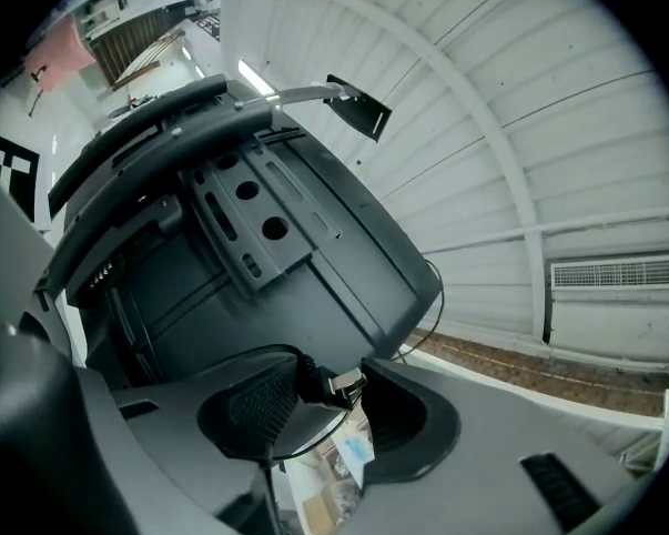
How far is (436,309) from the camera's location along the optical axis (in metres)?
2.173

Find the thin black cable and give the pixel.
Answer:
(323, 438)

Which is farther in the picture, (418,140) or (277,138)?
(418,140)

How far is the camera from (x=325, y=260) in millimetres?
289

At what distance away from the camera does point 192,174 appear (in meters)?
0.174

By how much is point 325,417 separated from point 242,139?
45.1cm

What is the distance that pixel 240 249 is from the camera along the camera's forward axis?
166 mm

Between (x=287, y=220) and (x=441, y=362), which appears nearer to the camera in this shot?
(x=287, y=220)

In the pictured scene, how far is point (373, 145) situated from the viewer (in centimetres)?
149.3

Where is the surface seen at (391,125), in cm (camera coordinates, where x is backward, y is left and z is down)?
(-121.9, -50.4, -127.5)

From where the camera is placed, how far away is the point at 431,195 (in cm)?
137.5

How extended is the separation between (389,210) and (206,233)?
198.5cm

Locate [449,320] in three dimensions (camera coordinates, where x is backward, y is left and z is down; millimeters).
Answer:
(-1936, -1562, 697)

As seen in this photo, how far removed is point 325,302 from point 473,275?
188.2cm

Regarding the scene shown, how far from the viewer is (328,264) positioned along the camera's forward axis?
28.8cm

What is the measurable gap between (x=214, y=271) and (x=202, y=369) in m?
0.144

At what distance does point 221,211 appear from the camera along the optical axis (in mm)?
175
